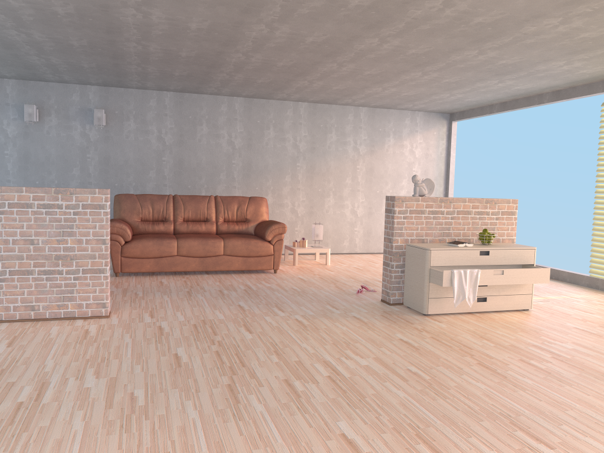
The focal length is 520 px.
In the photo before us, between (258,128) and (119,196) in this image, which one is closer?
(119,196)

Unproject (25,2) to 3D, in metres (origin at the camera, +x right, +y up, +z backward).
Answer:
(-2.12, 1.72, -4.01)

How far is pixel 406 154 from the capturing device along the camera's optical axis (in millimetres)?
9020

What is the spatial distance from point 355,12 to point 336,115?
4571 millimetres

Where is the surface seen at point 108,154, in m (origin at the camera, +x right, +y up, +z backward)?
(-2.81, 1.04, -7.61)

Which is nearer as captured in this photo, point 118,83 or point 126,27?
point 126,27

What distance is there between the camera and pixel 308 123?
8462 millimetres

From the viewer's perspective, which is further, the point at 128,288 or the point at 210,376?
the point at 128,288

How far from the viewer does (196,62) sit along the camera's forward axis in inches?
231

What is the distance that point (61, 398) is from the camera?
270cm

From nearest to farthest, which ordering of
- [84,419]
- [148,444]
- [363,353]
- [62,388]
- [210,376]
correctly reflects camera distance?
[148,444] → [84,419] → [62,388] → [210,376] → [363,353]

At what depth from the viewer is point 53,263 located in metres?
4.15

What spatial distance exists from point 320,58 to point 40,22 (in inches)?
104

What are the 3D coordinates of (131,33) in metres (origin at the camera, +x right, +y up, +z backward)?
(-1.56, 1.76, -4.78)

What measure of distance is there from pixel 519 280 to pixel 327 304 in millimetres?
1757

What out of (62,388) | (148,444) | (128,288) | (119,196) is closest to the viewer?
(148,444)

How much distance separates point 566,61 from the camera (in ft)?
17.5

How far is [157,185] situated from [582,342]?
597 cm

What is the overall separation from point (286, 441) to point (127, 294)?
3381mm

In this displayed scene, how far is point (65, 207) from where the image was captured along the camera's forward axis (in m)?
4.14

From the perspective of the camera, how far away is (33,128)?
7296 millimetres

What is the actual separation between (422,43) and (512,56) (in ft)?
3.43

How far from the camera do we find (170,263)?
20.6 feet
